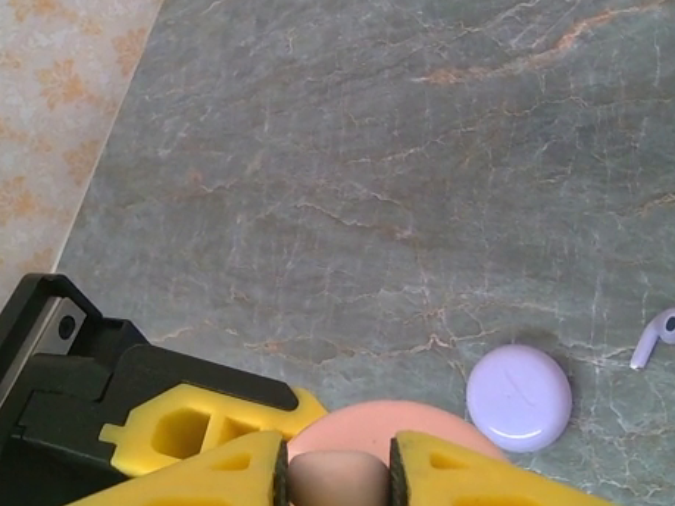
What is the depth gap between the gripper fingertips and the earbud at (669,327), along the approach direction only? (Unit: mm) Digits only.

133

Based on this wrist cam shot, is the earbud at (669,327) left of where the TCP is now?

no

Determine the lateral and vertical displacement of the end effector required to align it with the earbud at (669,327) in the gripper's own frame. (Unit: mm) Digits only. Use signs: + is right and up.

[139, -66]

